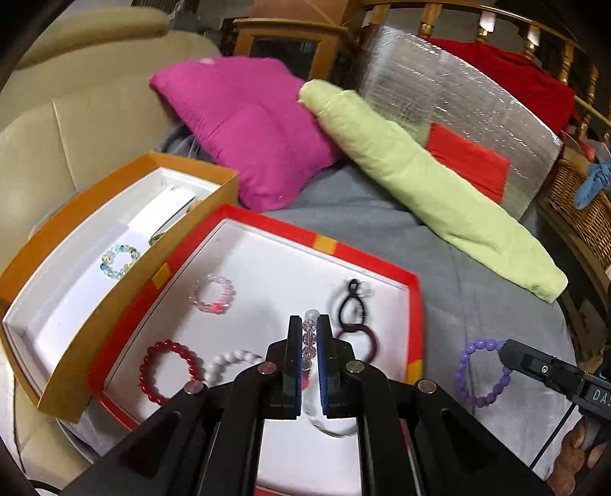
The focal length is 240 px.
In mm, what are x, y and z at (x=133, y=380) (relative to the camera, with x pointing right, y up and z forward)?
(-152, -104, 146)

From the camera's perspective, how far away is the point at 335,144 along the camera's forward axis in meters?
0.433

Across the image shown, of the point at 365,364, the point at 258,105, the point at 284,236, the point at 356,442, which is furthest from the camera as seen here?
the point at 258,105

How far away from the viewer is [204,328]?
7.80 inches

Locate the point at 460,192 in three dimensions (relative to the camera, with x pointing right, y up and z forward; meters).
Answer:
(0.337, 0.152, 0.412)

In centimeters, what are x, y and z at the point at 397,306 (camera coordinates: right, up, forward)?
(11.1, -5.4, 26.4)

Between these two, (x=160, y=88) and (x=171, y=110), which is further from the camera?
(x=171, y=110)

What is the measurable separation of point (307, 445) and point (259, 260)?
0.200m

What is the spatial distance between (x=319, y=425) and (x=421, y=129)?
1.065 m

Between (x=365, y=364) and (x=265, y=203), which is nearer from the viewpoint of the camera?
(x=365, y=364)

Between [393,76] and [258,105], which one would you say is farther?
[393,76]

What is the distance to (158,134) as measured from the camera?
13.60 inches

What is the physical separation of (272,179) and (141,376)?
12.14 inches

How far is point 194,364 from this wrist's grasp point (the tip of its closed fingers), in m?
0.114

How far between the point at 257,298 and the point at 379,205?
0.328 meters

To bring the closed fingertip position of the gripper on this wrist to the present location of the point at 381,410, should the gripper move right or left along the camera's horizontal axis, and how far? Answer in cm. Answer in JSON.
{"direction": "right", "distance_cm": 2.3}

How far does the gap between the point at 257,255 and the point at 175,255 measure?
0.096 meters

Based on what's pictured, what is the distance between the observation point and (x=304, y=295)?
0.247m

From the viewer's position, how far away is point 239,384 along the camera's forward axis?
0.070m

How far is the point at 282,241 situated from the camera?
0.957 feet

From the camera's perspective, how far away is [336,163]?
18.51 inches

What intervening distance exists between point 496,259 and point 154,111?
81.5 centimetres

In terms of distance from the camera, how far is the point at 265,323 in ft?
0.708

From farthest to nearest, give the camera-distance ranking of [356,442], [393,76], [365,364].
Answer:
[393,76]
[356,442]
[365,364]

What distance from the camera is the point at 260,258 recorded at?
0.883 ft

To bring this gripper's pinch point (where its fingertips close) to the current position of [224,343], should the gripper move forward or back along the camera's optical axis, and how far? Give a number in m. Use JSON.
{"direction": "forward", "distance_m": 0.063}

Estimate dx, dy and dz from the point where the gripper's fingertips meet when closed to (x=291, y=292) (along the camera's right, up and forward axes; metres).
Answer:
(-0.015, 0.003, 0.116)
